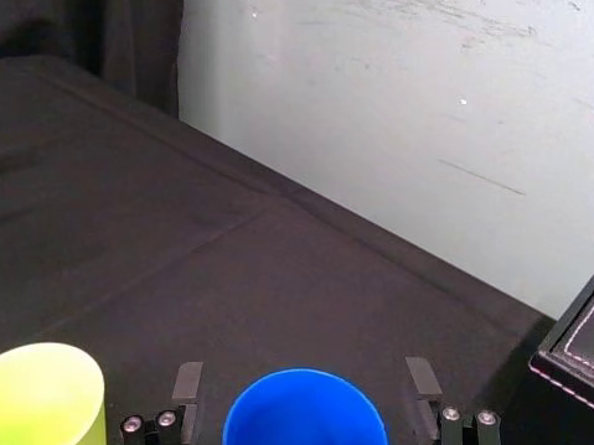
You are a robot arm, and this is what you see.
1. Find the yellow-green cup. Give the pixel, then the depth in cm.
26,424, 23.3 centimetres
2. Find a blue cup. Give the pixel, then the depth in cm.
305,441, 24.1 centimetres
